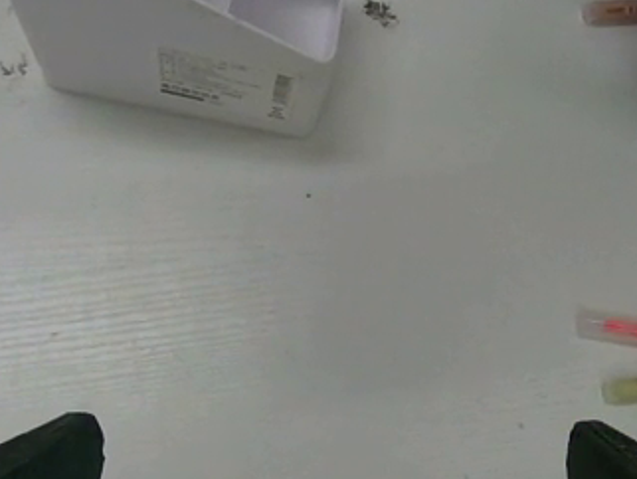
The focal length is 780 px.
Would telling the robot to swing its gripper leftward in the camera frame send it toward it or away from it, with respect to the pink pen at (606, 327)? Away from it
Scanning the camera image from right to left, does the pink pen at (606, 327) show up earlier than the gripper? Yes
